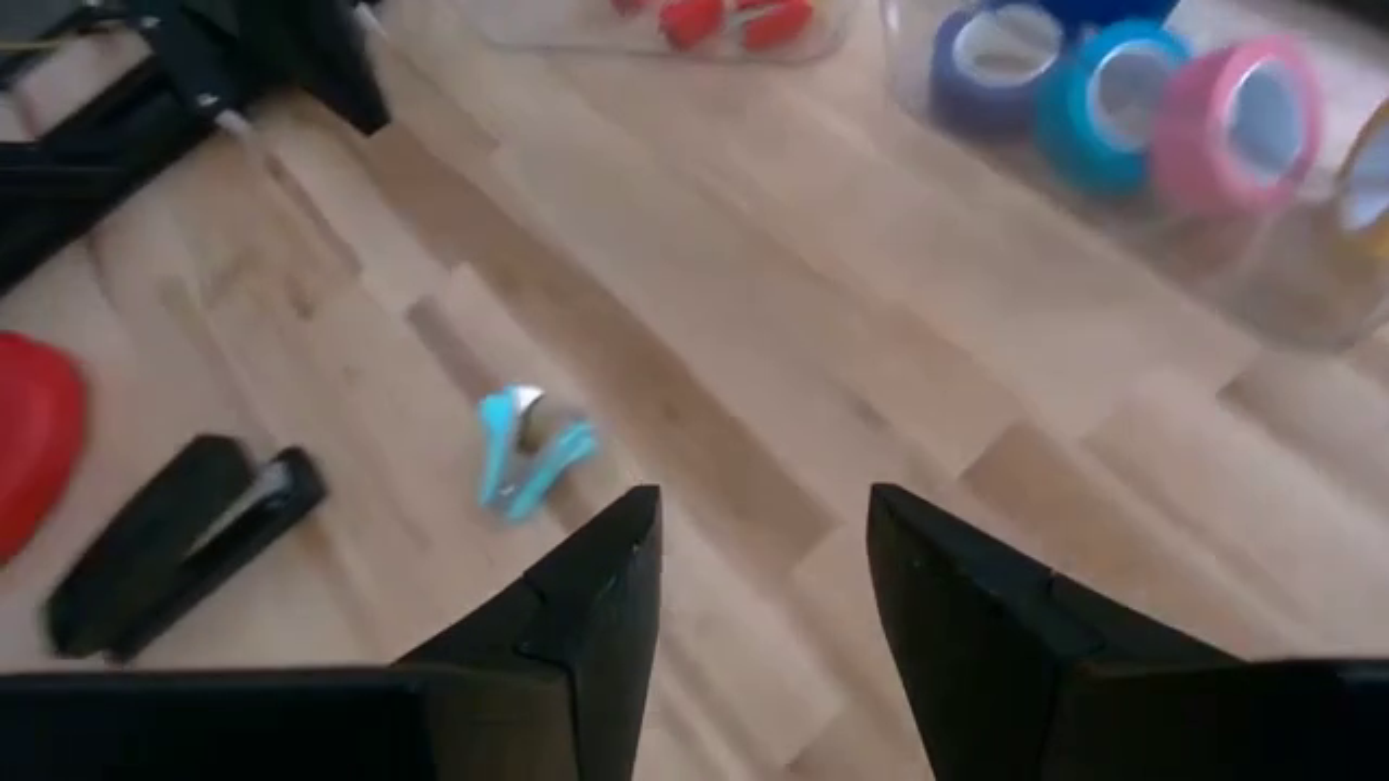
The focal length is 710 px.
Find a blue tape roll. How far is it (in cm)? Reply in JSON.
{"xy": [1092, 133], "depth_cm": 27.7}
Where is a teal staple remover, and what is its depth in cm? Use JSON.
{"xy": [543, 437], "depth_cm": 32.4}
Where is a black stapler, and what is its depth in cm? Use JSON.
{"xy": [213, 508], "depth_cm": 30.2}
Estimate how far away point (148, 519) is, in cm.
29.6
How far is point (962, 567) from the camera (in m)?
0.08
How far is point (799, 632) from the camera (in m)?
0.27
